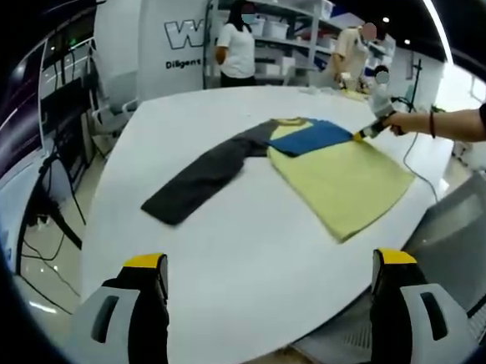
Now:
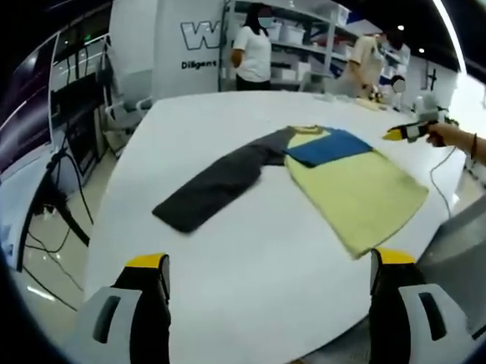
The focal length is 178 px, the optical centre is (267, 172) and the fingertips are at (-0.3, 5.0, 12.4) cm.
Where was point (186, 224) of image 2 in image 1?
[173, 217]
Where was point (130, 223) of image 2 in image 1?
[120, 221]
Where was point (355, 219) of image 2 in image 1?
[339, 205]
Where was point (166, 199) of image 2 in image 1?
[153, 195]
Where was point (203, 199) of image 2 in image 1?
[188, 192]
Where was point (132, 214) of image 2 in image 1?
[121, 211]
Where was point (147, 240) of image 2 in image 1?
[137, 236]
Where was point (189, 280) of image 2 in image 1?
[179, 270]
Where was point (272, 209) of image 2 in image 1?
[255, 199]
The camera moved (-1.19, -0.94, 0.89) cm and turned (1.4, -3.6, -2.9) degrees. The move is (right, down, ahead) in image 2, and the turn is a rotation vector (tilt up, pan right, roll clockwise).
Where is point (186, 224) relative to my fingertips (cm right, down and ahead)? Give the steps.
In image 1: (173, 217)
Lens distortion: too large to triangulate
Depth by eye ≈ 23.6 cm
Right of the camera ≈ -11.9 cm
Down from the camera ≈ 7.7 cm
Offset = (right, down, depth) − fingertips = (-11.9, 7.7, 23.6) − (-0.3, 5.0, 12.4) = (-11.6, 2.7, 11.2) cm
Between the fingers? no
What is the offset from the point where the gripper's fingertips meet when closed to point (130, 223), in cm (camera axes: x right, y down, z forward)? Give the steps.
In image 1: (120, 221)
Lens distortion: too large to triangulate
Depth by eye ≈ 21.9 cm
Right of the camera ≈ -22.5 cm
Down from the camera ≈ 8.3 cm
Offset = (right, down, depth) − fingertips = (-22.5, 8.3, 21.9) − (-0.3, 5.0, 12.4) = (-22.2, 3.3, 9.5) cm
Between the fingers? no
